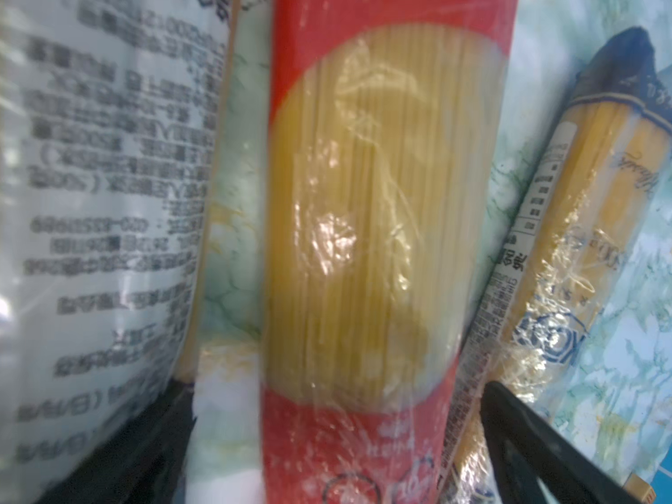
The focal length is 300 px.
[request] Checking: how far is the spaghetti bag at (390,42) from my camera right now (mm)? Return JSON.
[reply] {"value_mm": 79}
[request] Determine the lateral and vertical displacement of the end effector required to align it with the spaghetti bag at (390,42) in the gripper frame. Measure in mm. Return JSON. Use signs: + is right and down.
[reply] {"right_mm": 16, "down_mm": -93}
